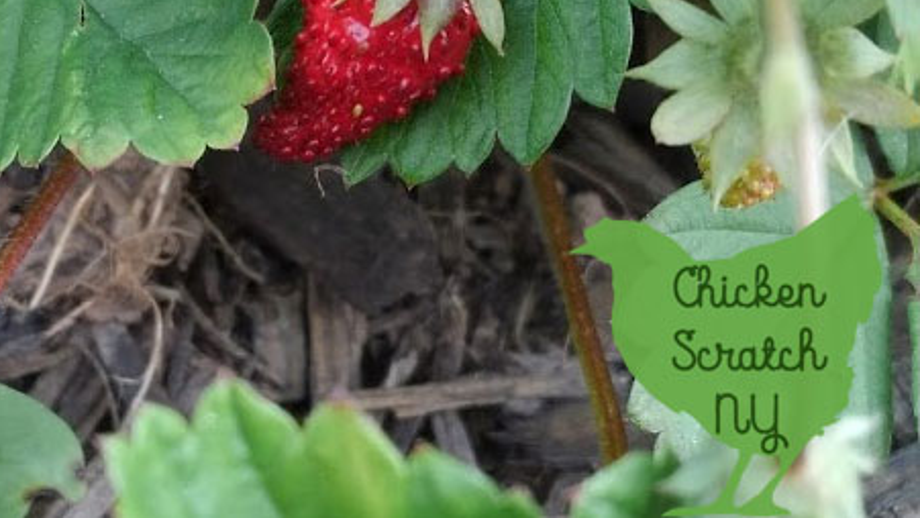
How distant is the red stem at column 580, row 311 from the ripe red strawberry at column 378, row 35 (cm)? 3.9 cm
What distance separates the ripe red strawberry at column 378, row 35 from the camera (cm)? 16.1 cm
